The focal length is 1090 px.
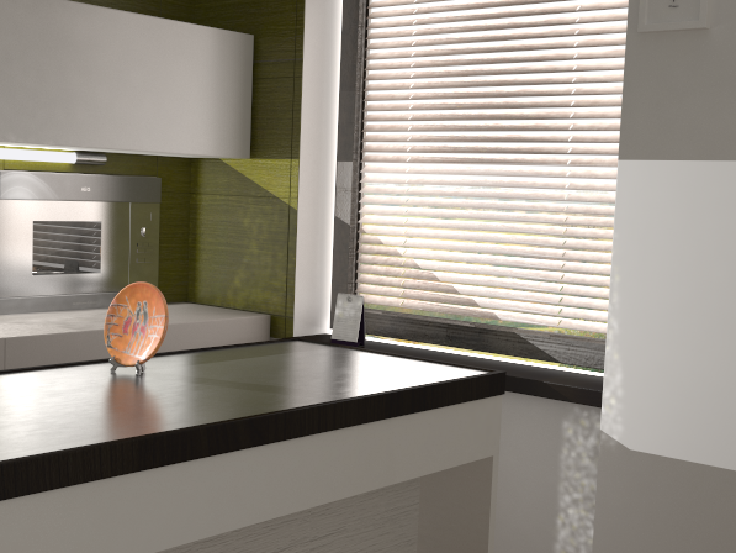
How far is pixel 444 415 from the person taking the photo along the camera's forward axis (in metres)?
2.36

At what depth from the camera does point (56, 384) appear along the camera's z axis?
2145 mm

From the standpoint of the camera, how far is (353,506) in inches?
97.2

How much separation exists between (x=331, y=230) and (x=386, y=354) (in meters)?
1.26

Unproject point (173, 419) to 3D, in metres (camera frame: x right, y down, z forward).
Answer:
(-0.34, 0.25, 1.88)

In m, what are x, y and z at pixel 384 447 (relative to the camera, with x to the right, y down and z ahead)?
(0.03, 0.35, 2.20)

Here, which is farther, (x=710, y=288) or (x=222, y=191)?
(x=222, y=191)

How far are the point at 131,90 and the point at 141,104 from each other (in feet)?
0.18

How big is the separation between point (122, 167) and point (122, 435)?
228 cm

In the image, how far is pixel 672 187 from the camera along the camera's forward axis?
2798mm

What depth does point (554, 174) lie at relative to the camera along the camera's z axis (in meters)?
3.35

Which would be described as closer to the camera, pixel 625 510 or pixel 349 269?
pixel 625 510

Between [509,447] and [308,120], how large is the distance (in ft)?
4.36

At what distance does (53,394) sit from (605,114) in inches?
74.8

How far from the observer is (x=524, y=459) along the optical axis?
3.23 m

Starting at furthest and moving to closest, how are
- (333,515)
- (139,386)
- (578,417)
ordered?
(578,417)
(333,515)
(139,386)

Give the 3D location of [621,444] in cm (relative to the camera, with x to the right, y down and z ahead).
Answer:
(67, 45, 291)

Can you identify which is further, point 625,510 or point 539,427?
point 539,427

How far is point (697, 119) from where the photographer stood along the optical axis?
2.75 metres

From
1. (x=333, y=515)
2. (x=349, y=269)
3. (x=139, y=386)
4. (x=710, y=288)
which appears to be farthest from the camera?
(x=349, y=269)

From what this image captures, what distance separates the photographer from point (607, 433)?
293 cm

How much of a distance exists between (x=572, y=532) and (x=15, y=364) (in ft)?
5.45

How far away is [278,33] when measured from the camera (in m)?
3.81
